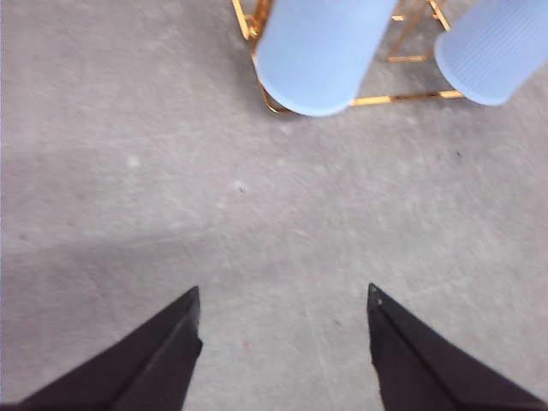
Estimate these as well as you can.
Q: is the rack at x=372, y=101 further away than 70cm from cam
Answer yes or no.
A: no
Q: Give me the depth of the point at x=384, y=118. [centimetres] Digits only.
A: 36.6
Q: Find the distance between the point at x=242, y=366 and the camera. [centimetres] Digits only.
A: 26.1
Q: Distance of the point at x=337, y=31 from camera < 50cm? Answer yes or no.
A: yes
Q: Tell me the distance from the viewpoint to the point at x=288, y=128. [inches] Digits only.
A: 13.1
